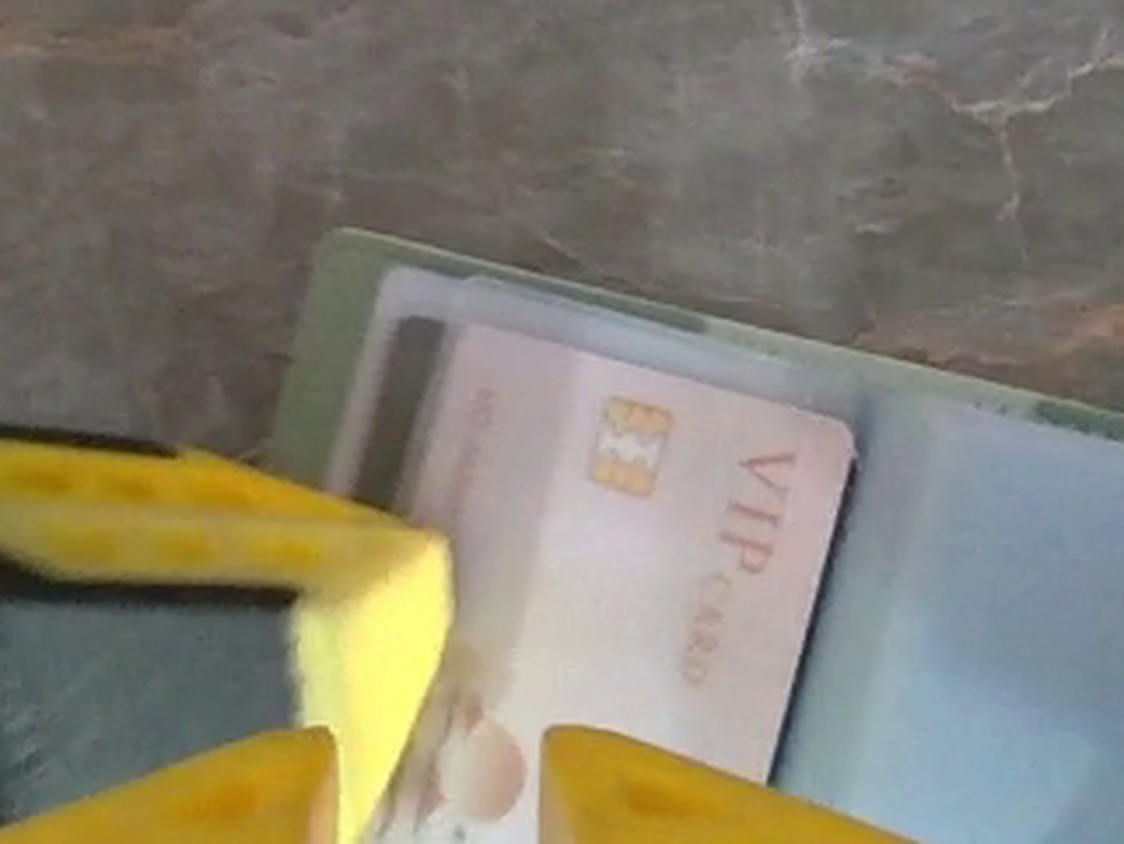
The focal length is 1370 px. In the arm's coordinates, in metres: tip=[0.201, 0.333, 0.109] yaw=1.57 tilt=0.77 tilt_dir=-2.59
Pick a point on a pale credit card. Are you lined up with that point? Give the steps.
Pale credit card: at (632, 516)
Going straight down, the gripper lands at: (758, 679)
Error right in the picture ≈ -0.015 m
Error up in the picture ≈ 0.020 m
Picture right, in the arm's axes = (cos(yaw), sin(yaw)) = (cos(1.57), sin(1.57)) = (0.001, 1.000)
Picture up, in the arm's axes = (-sin(yaw), cos(yaw)) = (-1.000, 0.001)
Move = error right × picture right + error up × picture up = -0.015 × (0.001, 1.000) + 0.020 × (-1.000, 0.001) = (-0.020, -0.015) m
Target = tip + move = (0.201, 0.333) + (-0.020, -0.015) = (0.181, 0.318) m
Distance to move = √((-0.020)² + (-0.015)²) = 0.025 m
Lined up (within 0.02 m)? 0.025 ≥ 0.02, so no
